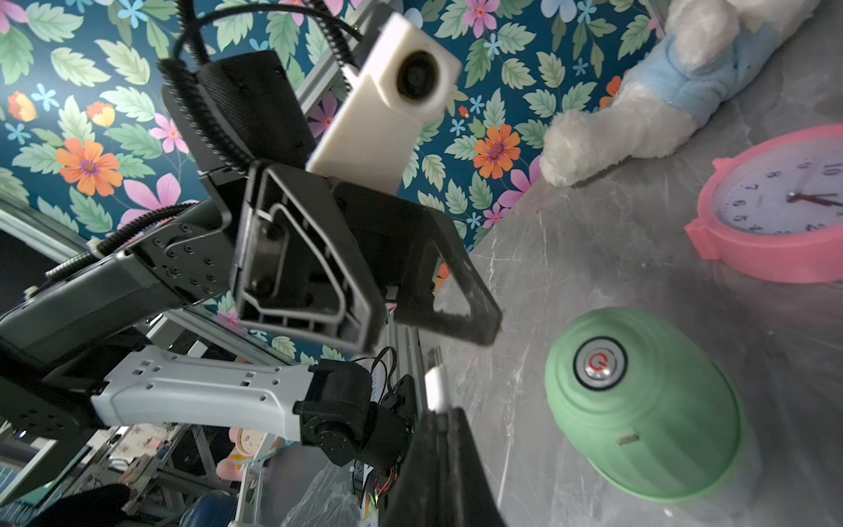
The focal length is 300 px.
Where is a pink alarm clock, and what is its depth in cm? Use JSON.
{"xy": [768, 225], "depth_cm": 20.8}
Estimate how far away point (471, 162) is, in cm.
60.0
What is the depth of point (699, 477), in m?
0.13
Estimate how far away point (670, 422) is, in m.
0.13
